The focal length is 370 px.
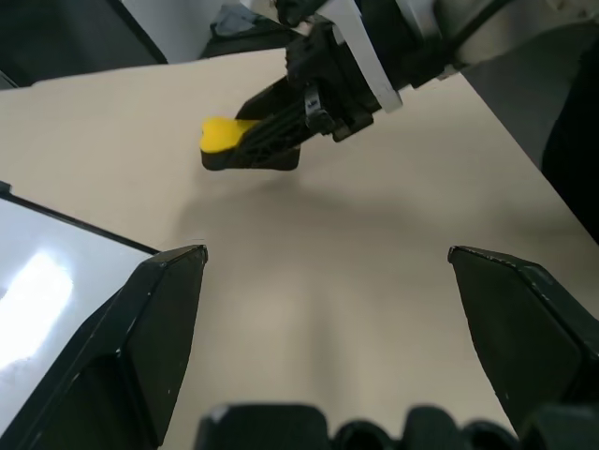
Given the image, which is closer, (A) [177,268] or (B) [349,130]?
(A) [177,268]

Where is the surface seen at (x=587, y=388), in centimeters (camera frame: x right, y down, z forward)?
(4.6, 2.6, 5.8)

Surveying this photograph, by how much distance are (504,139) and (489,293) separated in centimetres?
26.5

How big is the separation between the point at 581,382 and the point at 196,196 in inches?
11.32

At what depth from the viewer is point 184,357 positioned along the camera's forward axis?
8.5 cm

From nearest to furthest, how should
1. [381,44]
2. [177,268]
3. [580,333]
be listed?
[580,333], [177,268], [381,44]

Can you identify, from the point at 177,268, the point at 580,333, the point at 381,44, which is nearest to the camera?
the point at 580,333

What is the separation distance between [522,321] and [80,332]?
0.264 ft

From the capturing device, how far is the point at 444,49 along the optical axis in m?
0.184

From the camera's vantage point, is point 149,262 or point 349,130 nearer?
point 149,262

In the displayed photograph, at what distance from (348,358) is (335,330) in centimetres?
1.8

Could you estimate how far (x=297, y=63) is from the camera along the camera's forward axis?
7.79 inches

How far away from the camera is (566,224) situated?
23.8 centimetres

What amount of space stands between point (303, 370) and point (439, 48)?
180 millimetres

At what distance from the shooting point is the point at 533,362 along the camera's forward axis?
6.8 centimetres

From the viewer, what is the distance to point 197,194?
310mm

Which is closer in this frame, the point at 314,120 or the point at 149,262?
the point at 149,262

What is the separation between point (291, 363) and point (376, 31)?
6.94 inches

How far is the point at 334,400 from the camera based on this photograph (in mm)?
182

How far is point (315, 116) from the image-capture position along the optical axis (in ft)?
0.625

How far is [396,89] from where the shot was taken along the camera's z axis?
203 millimetres

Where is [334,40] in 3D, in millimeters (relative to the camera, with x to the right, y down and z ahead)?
(18, -96, 189)

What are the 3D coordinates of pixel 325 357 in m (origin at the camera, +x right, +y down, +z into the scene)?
(0.014, 0.070, 0.198)
